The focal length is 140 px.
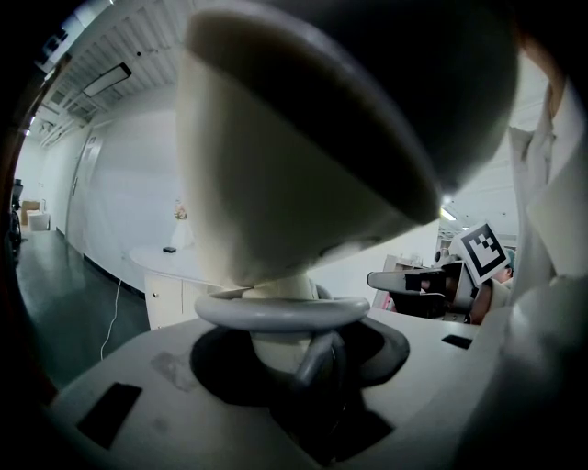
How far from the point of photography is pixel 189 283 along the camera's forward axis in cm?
57.6

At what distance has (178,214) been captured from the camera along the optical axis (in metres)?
0.705

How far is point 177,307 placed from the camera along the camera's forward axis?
52.8 cm

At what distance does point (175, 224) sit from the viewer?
74.1 cm

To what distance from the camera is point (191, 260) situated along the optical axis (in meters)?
0.667

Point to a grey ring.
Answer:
(277,311)
